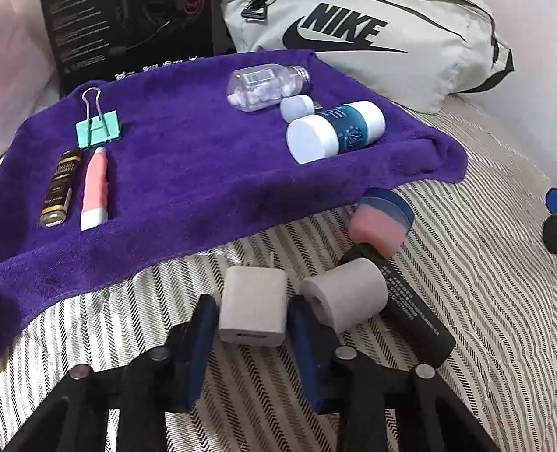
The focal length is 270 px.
Operator: In this picture, how far from the camera is the round pink-and-blue jar near column 380, row 222 (mm)?
Robot: 142 mm
Operator: Depth of the plush purple towel near column 190, row 176 from the viewer (mm)?
Robot: 170 mm
Operator: For my depth test, please say which of the matte grey roll near column 347, row 292 and the slim pink-and-white pen near column 96, row 189 is the farther object.
Robot: The slim pink-and-white pen
Operator: How far is the matte grey roll near column 347, row 292 located from the mint-green metal binder clip near column 98, row 125 (mm)?
Robot: 229 mm
Operator: how far the round pink-and-blue jar near column 380, row 222 from the cylindrical white-and-teal bottle near column 336, row 130
(Unit: mm)
Robot: 65 mm
Operator: how far away is the small white boxy charger near column 253, row 311 from the camera in this shot
(Unit: mm)
Robot: 101 mm
